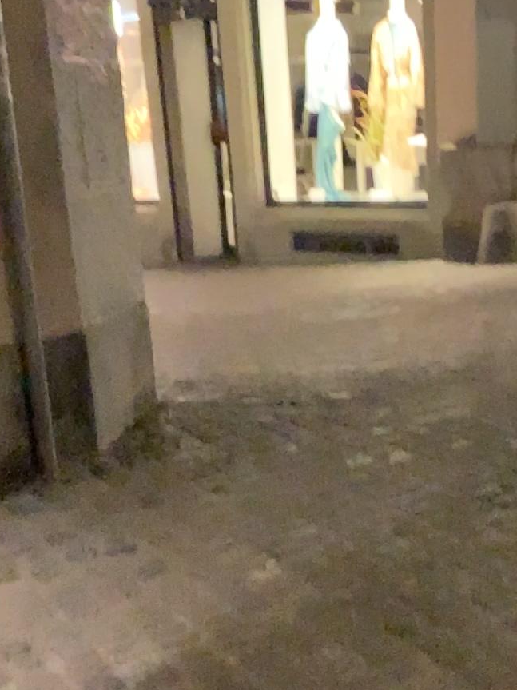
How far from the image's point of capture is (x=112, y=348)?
4.73 metres

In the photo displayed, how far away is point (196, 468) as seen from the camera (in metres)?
4.23

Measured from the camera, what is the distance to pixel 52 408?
4.43 m

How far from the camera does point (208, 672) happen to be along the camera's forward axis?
2798 millimetres

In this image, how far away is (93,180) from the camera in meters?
4.64

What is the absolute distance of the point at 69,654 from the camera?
3.05 metres

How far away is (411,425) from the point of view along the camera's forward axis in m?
4.24

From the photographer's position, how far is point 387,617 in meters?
2.90
